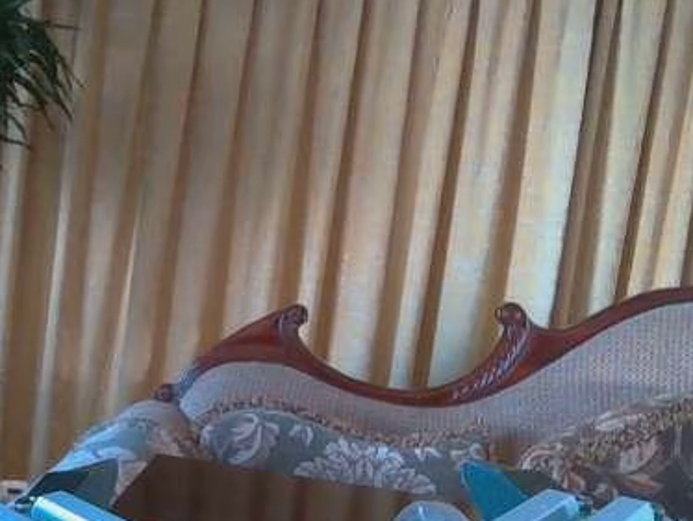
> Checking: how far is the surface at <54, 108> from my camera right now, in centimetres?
241.2 cm.
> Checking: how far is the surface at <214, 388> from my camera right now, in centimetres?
185.1 cm.
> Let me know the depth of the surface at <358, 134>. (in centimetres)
247.6 cm.
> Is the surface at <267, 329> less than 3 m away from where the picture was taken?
Yes.
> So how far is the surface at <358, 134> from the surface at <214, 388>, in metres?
1.045 m.
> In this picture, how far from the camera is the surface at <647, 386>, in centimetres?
188.2 cm.
